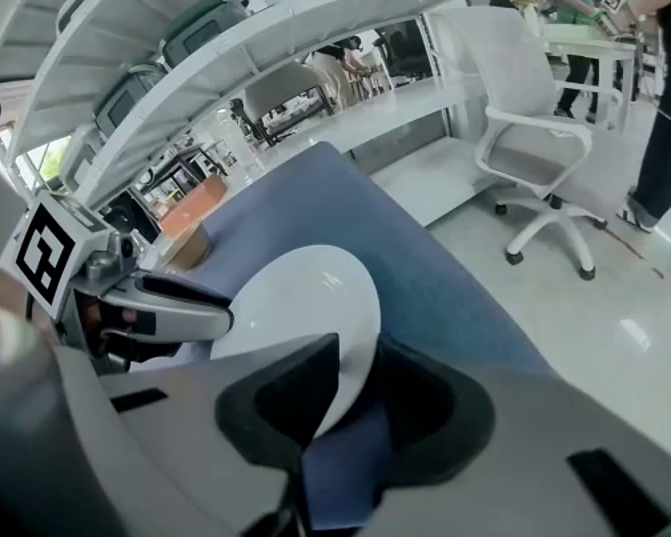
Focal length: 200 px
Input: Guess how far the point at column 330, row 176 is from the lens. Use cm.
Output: 30.1 cm.
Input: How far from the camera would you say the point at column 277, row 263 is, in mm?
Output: 175 mm.
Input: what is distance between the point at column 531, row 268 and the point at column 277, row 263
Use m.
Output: 0.916 m.
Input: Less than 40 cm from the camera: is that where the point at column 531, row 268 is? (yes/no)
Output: No.
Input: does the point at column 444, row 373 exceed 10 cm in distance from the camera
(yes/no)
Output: No.
